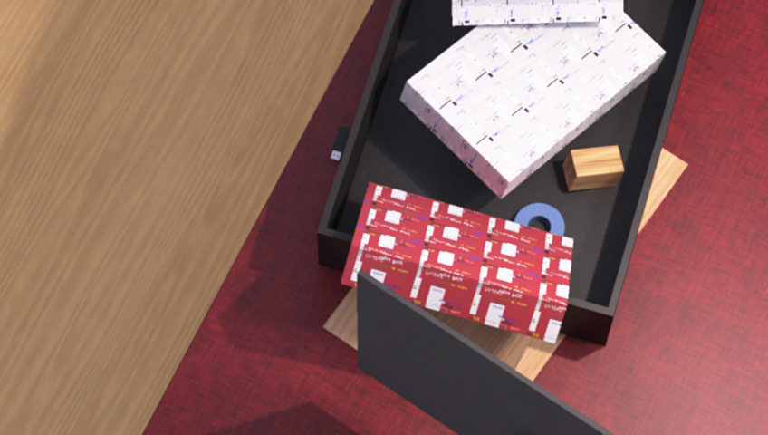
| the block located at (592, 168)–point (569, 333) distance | 0.23 meters |
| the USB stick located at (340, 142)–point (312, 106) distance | 0.88 meters |
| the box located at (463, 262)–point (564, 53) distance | 0.36 meters |
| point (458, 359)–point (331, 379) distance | 0.42 meters |
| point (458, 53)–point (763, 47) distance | 0.46 meters |
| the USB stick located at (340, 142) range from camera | 3.65 meters |
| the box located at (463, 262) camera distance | 3.41 meters |
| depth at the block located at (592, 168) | 3.58 meters |
